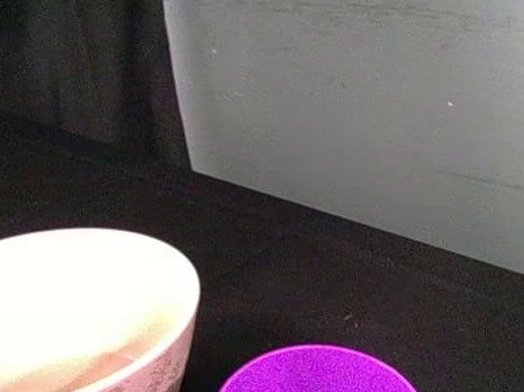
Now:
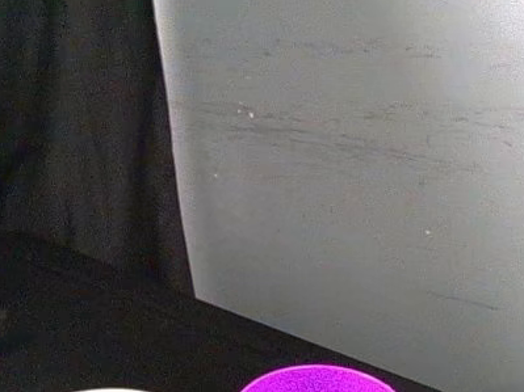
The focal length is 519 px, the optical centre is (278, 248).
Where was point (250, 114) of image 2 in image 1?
out of view
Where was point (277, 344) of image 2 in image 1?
[282, 212]
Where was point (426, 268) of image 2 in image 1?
[446, 145]
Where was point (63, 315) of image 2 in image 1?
[46, 187]
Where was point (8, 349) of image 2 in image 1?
out of view
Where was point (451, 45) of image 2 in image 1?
out of view
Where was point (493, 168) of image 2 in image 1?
out of view
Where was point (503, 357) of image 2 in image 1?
out of view
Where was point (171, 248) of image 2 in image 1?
[167, 133]
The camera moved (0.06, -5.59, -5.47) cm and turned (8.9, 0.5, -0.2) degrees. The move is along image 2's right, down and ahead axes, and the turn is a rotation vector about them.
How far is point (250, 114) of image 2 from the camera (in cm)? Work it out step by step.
Match in image 1: out of view, so can't triangulate
Depth ≈ 85.8 cm
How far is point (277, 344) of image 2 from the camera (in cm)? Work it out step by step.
Match in image 1: (282, 212)
Lens distortion: small
Corrected for the turn = (282, 212) rotated by (-8.9, -0.5, 0.2) degrees = (277, 293)
Disparity in y = 293 - 344 = -51 px
Pixels from centre = 293 - 248 = 45 px
Depth = (focal length · move down - pixels from centre · move ahead) / disparity = (519 · (-5.59) - 45 · (-5.47)) / (-51) = (-2901.21 - (-246.15)) / (-51) = -2655.06 / (-51) = 52.1 cm
